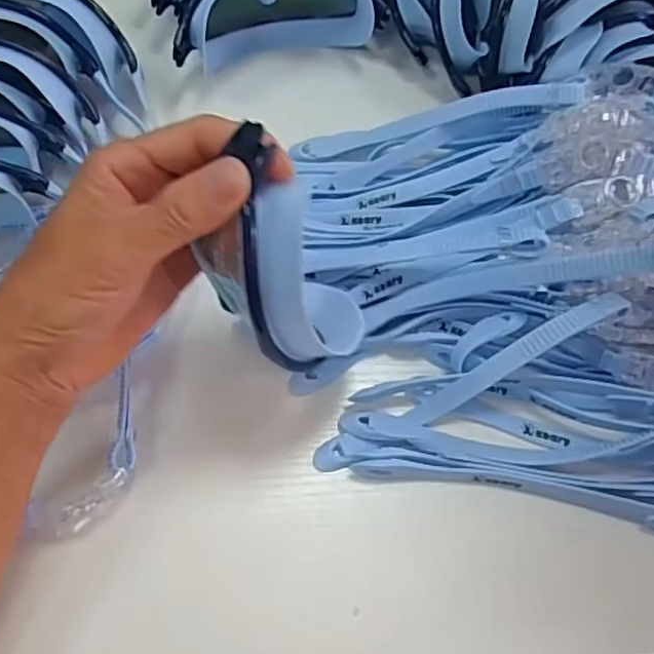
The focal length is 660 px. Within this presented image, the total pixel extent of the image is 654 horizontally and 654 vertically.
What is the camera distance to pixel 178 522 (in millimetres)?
330

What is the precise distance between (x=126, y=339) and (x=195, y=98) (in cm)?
24.2

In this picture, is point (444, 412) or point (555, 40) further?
point (555, 40)

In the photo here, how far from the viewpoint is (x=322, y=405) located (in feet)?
1.23

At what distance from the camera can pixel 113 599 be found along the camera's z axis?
0.31m

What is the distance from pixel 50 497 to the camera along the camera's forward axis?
327 millimetres

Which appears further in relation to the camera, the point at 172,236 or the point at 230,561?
the point at 230,561

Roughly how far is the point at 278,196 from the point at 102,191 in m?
0.07

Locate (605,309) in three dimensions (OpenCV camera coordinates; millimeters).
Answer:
(139, -9, 342)

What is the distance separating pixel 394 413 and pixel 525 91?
0.21 meters

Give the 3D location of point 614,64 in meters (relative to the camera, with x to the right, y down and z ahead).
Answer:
(0.181, -0.166, 0.427)

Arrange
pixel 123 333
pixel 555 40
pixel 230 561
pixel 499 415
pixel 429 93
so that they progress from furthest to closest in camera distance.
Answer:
pixel 429 93 → pixel 555 40 → pixel 499 415 → pixel 230 561 → pixel 123 333

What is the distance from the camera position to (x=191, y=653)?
0.31 m

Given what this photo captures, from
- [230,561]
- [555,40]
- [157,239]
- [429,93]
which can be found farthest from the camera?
[429,93]

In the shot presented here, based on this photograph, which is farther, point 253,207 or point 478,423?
point 478,423

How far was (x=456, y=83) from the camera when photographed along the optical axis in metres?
0.47

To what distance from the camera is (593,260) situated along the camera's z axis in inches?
13.57

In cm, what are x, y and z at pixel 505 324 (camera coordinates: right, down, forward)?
(9.6, -0.1, 36.7)

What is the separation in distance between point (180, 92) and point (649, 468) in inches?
14.85

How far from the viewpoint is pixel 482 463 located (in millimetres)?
351

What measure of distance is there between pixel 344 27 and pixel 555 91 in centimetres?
16.1

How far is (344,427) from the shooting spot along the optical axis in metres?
0.35

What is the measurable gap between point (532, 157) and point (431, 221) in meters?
0.07
